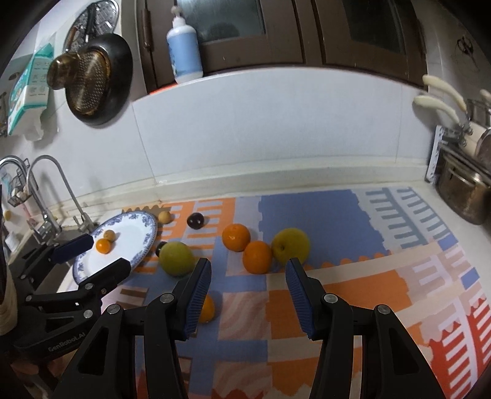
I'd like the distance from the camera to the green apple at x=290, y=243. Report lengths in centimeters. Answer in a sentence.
The range from the camera to the green apple at x=290, y=243 is 21.3 cm.
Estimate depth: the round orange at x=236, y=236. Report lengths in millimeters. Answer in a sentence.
The round orange at x=236, y=236 has a depth from the camera of 252 mm.
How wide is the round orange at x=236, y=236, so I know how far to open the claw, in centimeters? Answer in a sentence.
The width across the round orange at x=236, y=236 works out to 3.9 cm.
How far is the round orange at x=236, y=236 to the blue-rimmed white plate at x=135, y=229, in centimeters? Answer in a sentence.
Measured point to point, the round orange at x=236, y=236 and the blue-rimmed white plate at x=135, y=229 are 23.0 cm apart.
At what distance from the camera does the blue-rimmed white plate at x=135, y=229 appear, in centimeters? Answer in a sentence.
Measured from the camera, the blue-rimmed white plate at x=135, y=229 is 33.6 cm away.
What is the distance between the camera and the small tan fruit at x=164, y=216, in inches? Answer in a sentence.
In this image, the depth of the small tan fruit at x=164, y=216 is roughly 13.2 in.
